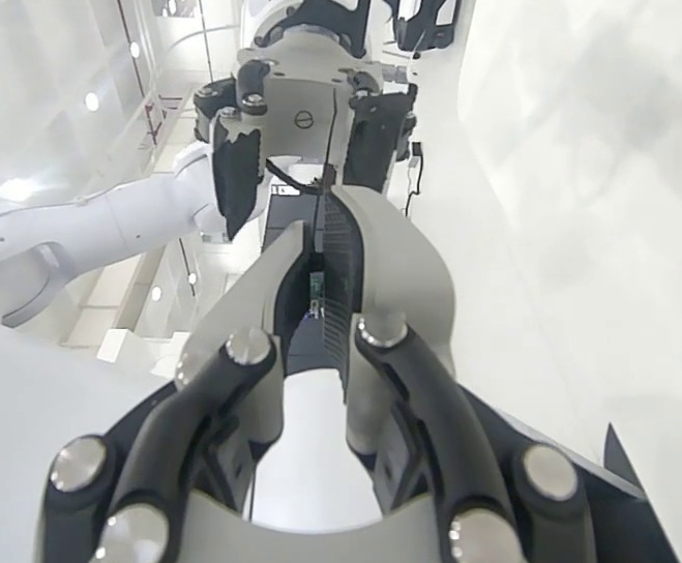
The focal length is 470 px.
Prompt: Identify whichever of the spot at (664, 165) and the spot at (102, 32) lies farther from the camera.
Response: The spot at (102, 32)

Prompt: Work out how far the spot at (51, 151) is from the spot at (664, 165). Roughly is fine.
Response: Roughly 6.37 metres

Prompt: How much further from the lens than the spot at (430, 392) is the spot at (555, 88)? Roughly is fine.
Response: Roughly 0.25 metres

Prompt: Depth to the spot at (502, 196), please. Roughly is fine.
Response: Roughly 0.43 metres

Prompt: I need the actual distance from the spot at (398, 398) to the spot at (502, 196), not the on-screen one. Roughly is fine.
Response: Roughly 0.39 metres

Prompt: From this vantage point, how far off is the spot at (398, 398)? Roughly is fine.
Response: Roughly 0.08 metres

